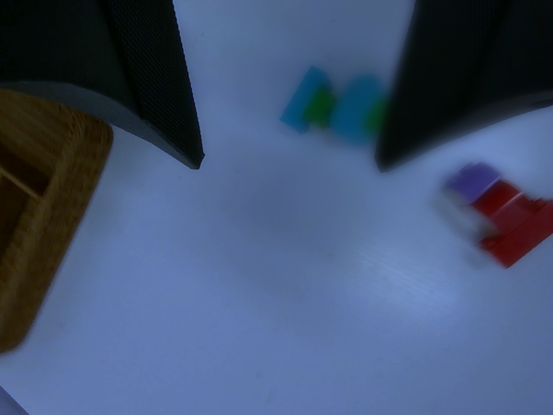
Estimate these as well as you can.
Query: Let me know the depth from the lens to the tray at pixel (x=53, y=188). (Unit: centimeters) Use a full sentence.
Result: The z-distance from the camera to the tray at pixel (x=53, y=188) is 40.0cm.
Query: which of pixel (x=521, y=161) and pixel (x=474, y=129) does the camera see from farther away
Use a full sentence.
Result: Comparing pixel (x=474, y=129) and pixel (x=521, y=161), the more distant object is pixel (x=521, y=161).
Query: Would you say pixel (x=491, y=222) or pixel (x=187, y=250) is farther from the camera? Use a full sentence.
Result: Given pixel (x=491, y=222) and pixel (x=187, y=250), the farther one from the lens is pixel (x=187, y=250).
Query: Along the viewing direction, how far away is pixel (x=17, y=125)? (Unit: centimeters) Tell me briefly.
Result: Pixel (x=17, y=125) has a depth from the camera of 49.5cm.
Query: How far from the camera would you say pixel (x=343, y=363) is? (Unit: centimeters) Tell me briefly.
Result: The depth at pixel (x=343, y=363) is 35.2cm.
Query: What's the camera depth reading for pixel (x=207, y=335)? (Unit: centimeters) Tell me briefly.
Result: Pixel (x=207, y=335) has a depth from the camera of 39.9cm.
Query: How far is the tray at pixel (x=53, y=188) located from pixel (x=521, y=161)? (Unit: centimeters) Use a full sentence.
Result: The distance separating the tray at pixel (x=53, y=188) and pixel (x=521, y=161) is roughly 50.2cm.
